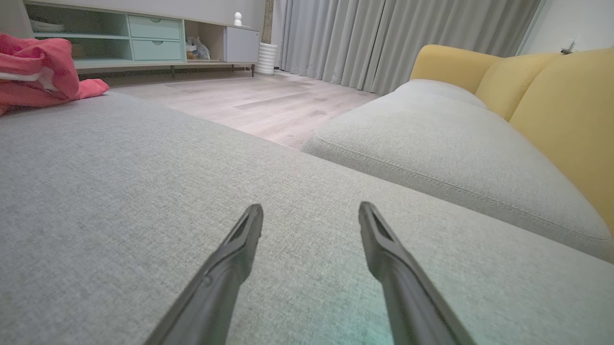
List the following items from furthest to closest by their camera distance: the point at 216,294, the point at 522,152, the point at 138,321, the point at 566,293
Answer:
the point at 522,152 > the point at 566,293 > the point at 138,321 > the point at 216,294

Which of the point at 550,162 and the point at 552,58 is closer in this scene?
the point at 550,162

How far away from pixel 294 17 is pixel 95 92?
374.3cm

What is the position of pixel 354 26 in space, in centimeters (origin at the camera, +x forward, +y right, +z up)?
(302.8, 61.8, 215.8)

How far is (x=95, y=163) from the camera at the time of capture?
0.180 metres

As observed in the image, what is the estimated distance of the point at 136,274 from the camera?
0.354ft

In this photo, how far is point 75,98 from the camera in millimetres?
321

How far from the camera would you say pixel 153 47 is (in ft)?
5.632

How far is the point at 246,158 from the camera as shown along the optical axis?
9.20 inches

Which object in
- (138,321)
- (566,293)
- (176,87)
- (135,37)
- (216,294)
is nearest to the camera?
(216,294)

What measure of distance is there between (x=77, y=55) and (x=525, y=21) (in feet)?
13.342

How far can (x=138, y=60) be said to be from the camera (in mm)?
1663

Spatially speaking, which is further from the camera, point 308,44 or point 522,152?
point 308,44

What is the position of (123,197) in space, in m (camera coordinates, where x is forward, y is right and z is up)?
(0.151, -0.119, -0.004)

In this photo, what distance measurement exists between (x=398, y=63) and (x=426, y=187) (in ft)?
10.625

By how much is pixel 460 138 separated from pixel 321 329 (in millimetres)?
525

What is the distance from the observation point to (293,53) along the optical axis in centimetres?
349.3

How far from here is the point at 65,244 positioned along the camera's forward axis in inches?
4.52

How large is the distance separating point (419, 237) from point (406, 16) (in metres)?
3.540

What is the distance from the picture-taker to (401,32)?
2.848 m

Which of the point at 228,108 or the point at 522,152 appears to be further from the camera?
the point at 228,108

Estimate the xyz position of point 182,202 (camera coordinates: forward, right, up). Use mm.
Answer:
(155, -83, -7)

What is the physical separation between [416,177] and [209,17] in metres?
2.877
